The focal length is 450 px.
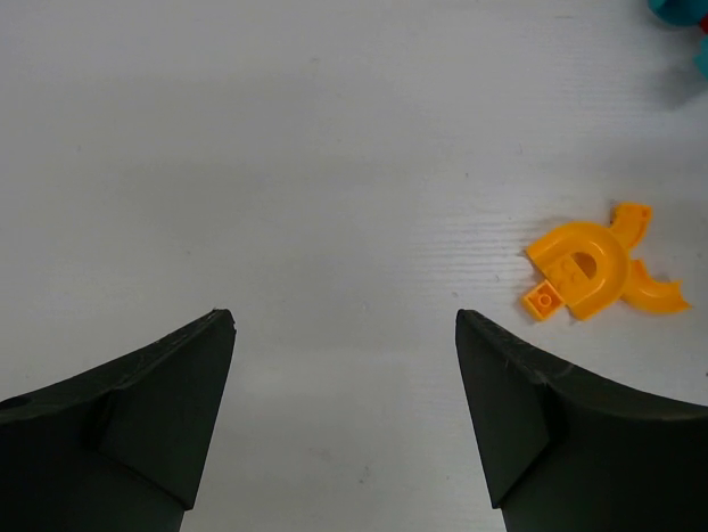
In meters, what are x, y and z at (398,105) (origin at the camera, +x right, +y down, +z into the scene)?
(0.026, -0.094, 0.261)

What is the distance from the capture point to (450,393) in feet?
0.763

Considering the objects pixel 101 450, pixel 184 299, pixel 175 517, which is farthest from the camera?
pixel 184 299

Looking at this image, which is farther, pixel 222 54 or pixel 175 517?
pixel 222 54

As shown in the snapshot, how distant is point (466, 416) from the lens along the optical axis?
0.230 m

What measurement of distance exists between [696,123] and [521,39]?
4.27 inches

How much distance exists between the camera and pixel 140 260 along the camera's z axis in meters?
0.259

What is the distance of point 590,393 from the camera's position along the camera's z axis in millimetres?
76

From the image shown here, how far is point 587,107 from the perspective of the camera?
253mm

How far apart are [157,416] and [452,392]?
16.9 centimetres

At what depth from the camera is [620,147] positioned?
0.247m

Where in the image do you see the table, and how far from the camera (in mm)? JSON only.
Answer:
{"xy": [276, 162], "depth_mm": 262}

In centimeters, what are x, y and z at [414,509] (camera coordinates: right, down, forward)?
(3.1, 12.5, 22.5)

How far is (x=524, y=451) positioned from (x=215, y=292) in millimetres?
201

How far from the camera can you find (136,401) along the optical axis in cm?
8.7

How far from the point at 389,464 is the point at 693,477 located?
0.200 metres

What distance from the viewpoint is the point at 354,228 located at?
25.1 cm

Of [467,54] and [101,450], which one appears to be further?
[467,54]
